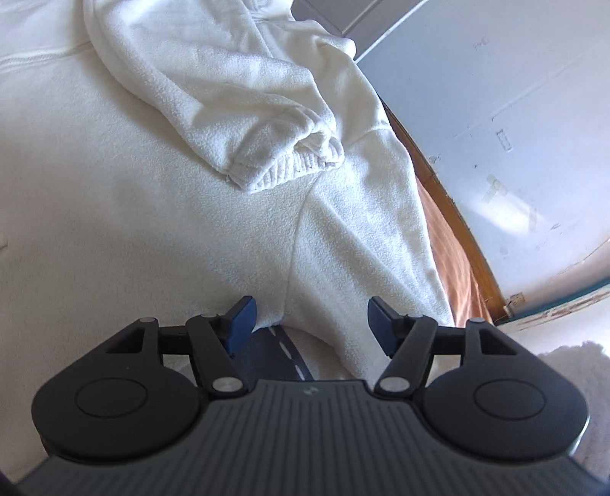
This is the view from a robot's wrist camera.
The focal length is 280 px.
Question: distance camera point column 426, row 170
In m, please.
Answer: About 1.356 m from the camera.

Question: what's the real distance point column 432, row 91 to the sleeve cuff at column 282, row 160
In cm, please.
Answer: roughly 131.8 cm

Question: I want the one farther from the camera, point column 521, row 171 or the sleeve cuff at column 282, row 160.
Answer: That would be point column 521, row 171.

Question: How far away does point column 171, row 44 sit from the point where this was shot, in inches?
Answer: It's about 7.0 in away.

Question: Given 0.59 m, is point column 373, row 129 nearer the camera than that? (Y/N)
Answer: Y

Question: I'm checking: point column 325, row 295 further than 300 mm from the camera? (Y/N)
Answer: N

